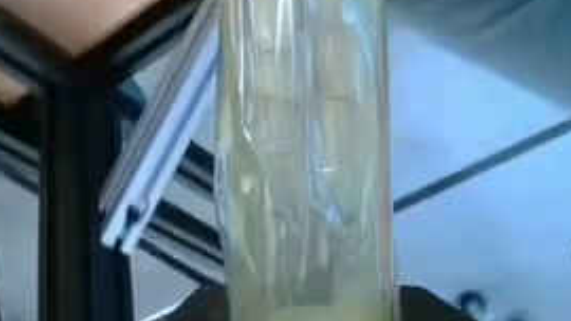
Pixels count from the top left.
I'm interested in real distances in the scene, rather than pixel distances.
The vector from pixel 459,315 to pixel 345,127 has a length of 2.9 cm.
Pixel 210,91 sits 33.4 cm from the camera.
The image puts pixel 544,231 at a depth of 238.7 cm.
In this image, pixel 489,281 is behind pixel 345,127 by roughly 255.6 cm.
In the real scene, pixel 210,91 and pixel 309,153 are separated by 24.9 cm, point to point.
